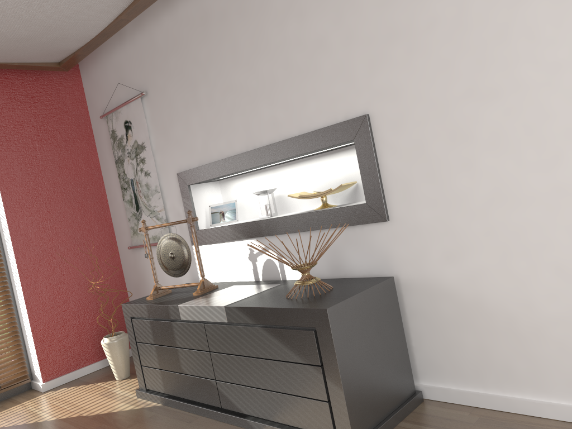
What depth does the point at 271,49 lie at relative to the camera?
266cm

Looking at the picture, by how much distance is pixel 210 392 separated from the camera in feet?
8.55

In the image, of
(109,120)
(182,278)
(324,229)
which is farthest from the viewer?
(109,120)

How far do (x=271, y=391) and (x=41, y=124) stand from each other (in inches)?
114

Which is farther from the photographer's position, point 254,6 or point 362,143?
point 254,6

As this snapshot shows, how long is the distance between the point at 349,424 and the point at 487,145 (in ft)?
4.05

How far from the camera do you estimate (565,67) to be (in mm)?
1743

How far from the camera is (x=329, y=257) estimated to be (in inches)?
103

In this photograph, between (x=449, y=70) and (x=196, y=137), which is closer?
(x=449, y=70)

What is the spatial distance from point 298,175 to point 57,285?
85.3 inches

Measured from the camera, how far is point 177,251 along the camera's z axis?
2999 mm

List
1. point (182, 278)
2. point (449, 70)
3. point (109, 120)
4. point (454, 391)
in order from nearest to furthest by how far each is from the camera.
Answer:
point (449, 70), point (454, 391), point (182, 278), point (109, 120)

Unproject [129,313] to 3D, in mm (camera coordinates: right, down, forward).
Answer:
(-968, 614, 3070)

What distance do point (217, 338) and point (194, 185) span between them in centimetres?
126

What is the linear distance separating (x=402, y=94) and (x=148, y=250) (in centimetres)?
183

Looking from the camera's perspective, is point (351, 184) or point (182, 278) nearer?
point (351, 184)

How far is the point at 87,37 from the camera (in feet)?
10.8

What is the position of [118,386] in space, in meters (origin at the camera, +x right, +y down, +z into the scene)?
(-1.17, 1.20, 3.46)

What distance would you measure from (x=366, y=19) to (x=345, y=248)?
3.61ft

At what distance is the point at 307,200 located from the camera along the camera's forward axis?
3.00 meters

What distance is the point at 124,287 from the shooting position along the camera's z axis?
4.22 m

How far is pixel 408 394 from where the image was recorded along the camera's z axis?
2.27m

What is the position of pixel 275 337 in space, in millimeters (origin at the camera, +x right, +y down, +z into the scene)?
(-48, 542, 2181)
